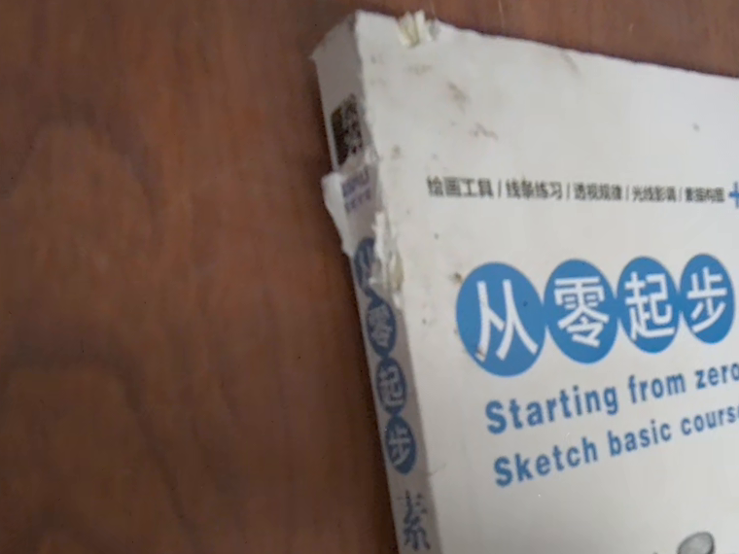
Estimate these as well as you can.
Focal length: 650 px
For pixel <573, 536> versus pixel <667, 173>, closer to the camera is pixel <573, 536>.
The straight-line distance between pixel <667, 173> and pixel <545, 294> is 46 mm.
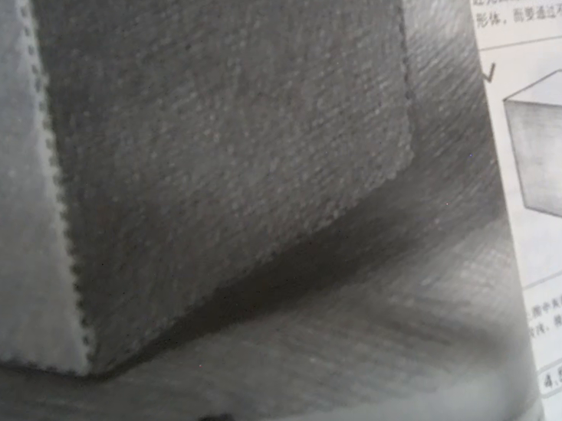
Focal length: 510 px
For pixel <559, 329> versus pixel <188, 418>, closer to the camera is pixel <188, 418>.
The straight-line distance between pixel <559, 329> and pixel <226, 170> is 98 mm.
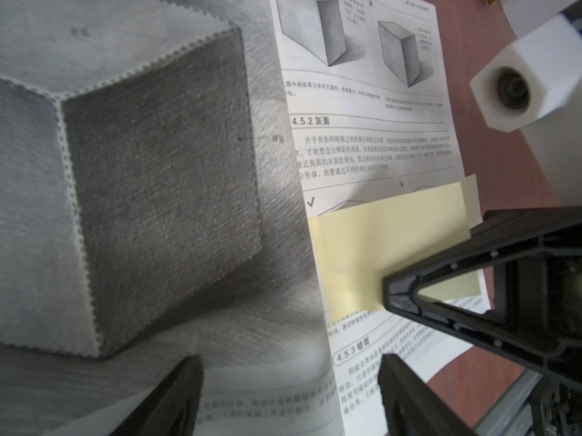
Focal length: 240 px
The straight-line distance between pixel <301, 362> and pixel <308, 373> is 8 mm.
